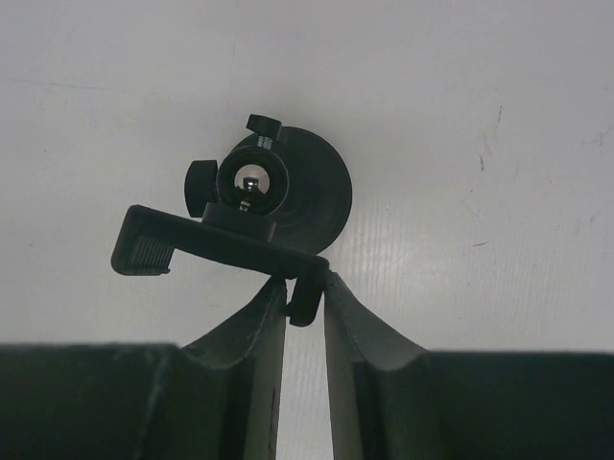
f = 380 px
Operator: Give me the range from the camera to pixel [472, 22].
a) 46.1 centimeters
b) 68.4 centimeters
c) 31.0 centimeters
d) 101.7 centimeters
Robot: c) 31.0 centimeters
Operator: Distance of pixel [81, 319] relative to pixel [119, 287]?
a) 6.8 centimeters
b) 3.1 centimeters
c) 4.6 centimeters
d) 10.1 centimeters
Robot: c) 4.6 centimeters
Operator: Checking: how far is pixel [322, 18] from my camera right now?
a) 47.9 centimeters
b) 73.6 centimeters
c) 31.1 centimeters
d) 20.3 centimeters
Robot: c) 31.1 centimeters
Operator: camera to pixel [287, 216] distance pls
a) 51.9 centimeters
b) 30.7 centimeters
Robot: b) 30.7 centimeters
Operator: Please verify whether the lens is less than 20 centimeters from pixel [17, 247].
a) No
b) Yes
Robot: a) No
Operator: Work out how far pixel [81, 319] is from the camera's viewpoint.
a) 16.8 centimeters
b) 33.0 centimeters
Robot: b) 33.0 centimeters
